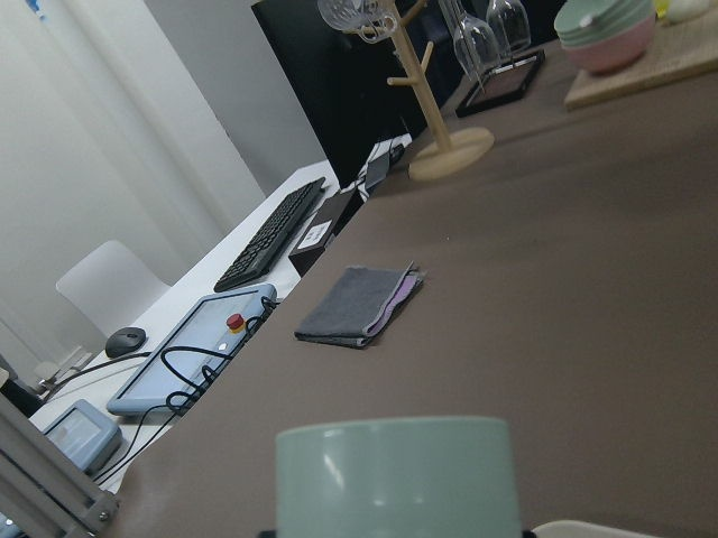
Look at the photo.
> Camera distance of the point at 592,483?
0.316 m.
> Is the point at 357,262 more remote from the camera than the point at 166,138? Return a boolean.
false
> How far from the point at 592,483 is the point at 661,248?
About 0.239 m.
